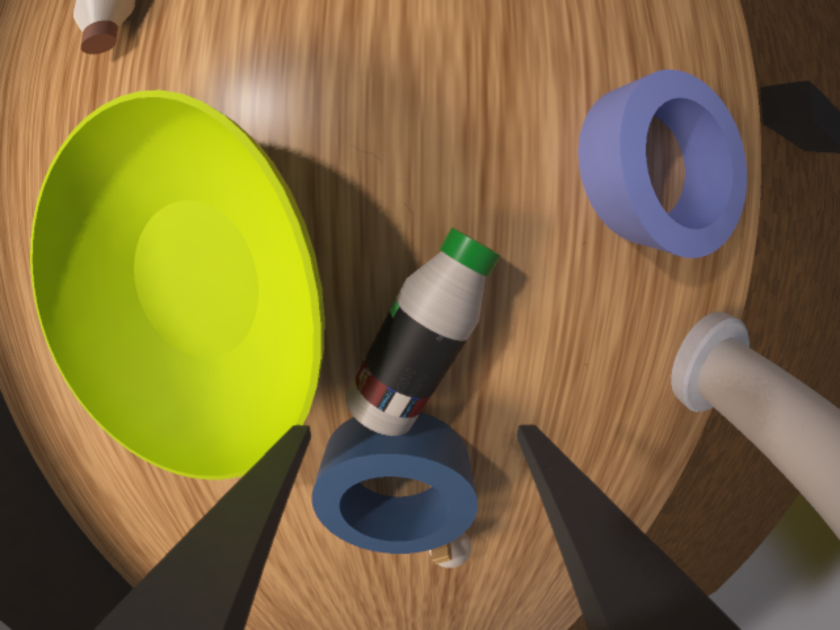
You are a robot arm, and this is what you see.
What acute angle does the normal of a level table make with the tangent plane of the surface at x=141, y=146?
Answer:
45 degrees
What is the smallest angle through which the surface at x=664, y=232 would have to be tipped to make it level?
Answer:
0 degrees
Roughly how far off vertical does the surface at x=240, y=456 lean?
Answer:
16 degrees
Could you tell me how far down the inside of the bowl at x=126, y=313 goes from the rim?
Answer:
63 millimeters
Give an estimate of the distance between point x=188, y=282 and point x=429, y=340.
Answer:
164 millimeters
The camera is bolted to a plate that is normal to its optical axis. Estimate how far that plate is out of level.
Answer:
19 degrees
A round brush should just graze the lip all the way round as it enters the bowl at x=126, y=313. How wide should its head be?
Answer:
218 millimeters
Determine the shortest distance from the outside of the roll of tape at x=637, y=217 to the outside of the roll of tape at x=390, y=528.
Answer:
176 millimeters
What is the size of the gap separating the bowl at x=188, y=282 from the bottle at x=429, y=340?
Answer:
29 millimeters
